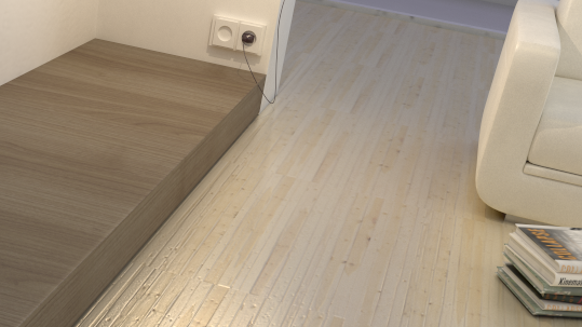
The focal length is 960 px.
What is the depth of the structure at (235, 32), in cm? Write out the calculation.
Edge pixels: (210, 30), (263, 41)
Real span ~ 20.3 cm
Span in the image = sqrt((263 - 210)**2 + (41 - 30)**2) = 54 px
Distance = focal length * real span / span in the image = 960 * 20.3 / 54 = 360.9 cm
